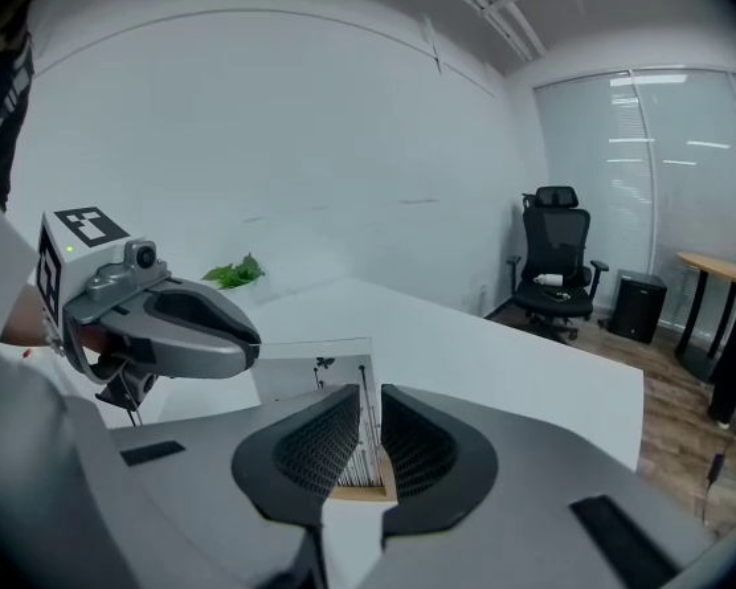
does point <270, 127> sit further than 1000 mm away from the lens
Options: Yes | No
No
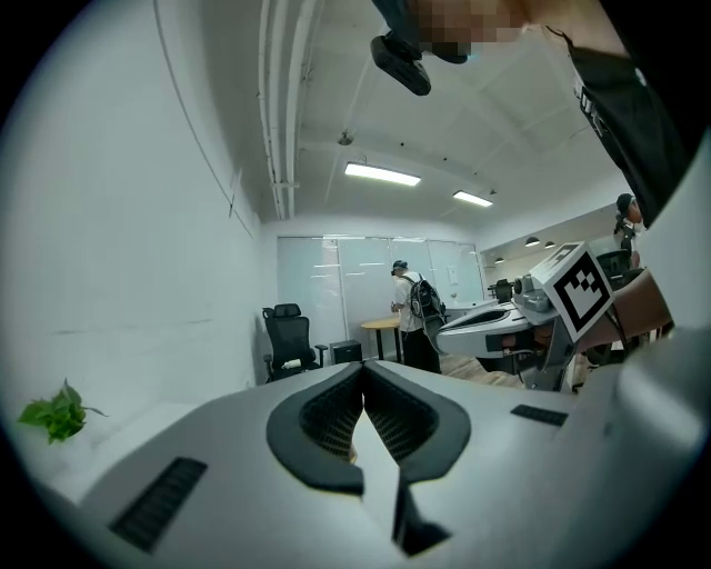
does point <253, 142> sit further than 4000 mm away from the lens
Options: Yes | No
No
